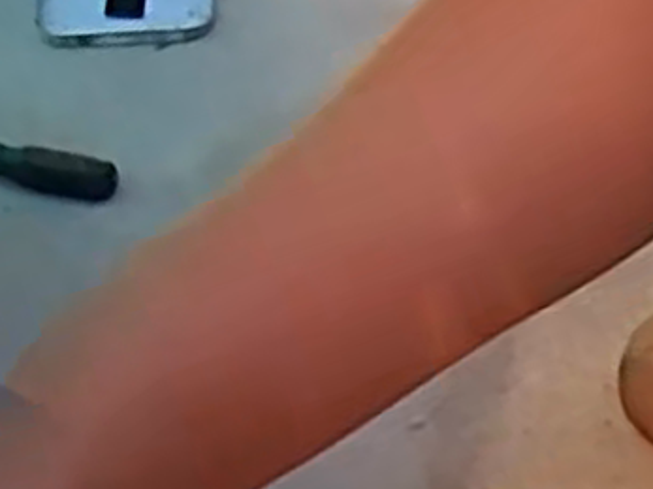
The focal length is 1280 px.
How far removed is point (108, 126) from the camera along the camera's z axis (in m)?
0.710

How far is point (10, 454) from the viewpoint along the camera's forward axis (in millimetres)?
249

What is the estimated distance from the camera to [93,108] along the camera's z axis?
72.1 cm

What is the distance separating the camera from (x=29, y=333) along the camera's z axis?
2.071 ft

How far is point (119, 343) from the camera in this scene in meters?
0.264

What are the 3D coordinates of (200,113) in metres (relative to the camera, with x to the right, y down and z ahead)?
(-0.070, -0.073, 0.711)

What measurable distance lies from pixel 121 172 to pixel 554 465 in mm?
273

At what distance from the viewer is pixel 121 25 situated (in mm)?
773

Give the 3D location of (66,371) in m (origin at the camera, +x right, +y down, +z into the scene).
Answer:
(-0.052, 0.025, 0.259)

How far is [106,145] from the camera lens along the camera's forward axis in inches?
27.59

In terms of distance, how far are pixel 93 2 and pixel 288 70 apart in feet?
0.486

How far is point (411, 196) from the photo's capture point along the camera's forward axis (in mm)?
283

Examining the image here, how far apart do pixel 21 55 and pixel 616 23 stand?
52.5 centimetres

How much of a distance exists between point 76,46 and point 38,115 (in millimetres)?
66

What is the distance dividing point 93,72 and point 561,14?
0.492 meters

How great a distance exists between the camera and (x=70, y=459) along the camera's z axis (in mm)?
252

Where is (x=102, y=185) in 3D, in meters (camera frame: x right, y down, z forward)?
(-0.119, -0.032, 0.685)
